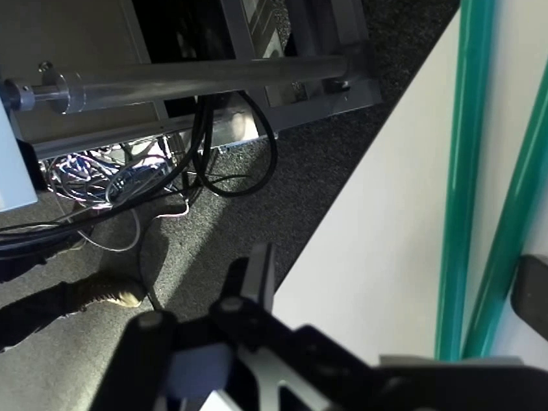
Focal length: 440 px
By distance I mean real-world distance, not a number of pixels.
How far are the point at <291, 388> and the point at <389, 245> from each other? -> 9.5 centimetres
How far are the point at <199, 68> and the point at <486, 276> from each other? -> 43.1 centimetres
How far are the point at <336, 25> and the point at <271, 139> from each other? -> 30.6 centimetres
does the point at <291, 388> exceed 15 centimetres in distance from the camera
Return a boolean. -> False
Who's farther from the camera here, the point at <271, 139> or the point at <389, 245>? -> The point at <271, 139>
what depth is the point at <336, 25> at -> 84.6 centimetres
